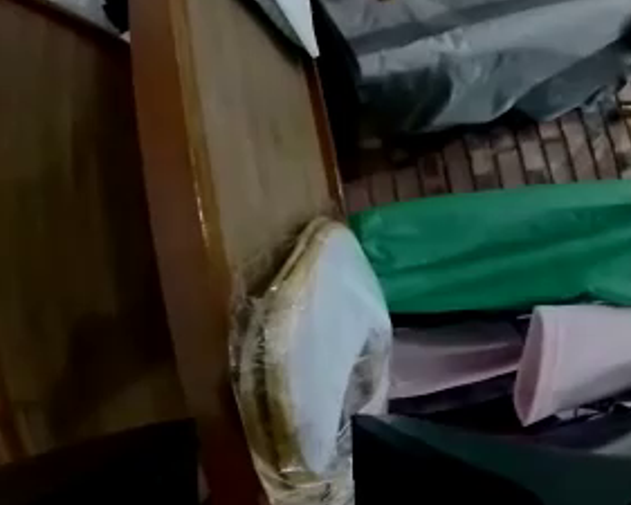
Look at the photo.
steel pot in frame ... No
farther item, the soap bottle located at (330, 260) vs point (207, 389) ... Not visible
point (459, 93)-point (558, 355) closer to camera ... Point (558, 355)
